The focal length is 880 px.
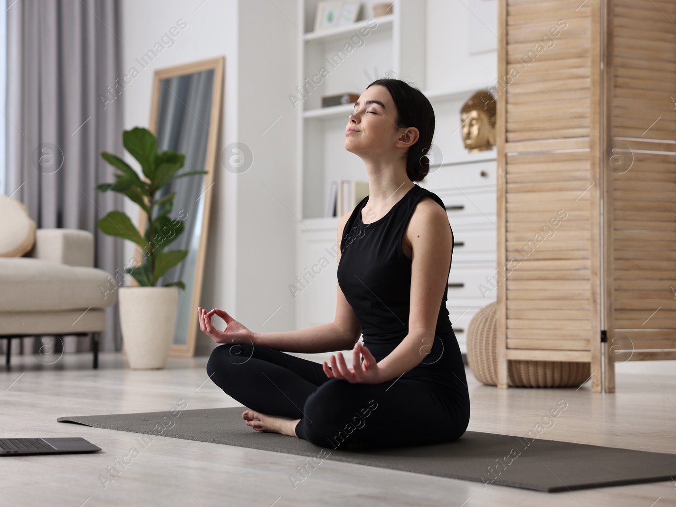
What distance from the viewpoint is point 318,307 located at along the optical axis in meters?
5.29

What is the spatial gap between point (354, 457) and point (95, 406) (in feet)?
4.25

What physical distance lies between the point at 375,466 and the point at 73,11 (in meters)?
4.87

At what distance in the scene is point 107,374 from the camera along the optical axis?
4.07m

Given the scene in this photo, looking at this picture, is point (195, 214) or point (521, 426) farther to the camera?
point (195, 214)

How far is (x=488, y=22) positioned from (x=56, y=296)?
107 inches

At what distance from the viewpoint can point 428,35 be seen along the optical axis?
5.19 m

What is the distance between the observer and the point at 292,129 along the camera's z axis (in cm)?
560

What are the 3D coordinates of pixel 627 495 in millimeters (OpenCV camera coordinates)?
(467, 390, 1423)

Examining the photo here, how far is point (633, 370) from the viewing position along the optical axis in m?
4.26

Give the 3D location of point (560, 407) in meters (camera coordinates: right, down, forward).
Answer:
(0.71, 0.49, 2.80)

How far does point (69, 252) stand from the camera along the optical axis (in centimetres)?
467

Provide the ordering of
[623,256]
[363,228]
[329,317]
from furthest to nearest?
1. [329,317]
2. [623,256]
3. [363,228]

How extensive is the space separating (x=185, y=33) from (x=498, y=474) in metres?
4.65

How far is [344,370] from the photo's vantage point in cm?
161

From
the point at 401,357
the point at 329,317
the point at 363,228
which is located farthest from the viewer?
the point at 329,317

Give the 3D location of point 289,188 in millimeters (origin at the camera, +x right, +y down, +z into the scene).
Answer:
(-310, -409, 5565)

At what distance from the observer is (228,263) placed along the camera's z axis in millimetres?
5320

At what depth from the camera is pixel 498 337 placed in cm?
358

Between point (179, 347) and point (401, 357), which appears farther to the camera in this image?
point (179, 347)

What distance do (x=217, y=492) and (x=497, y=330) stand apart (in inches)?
91.9

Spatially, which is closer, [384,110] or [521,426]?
[384,110]

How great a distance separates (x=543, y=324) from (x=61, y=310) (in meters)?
2.23
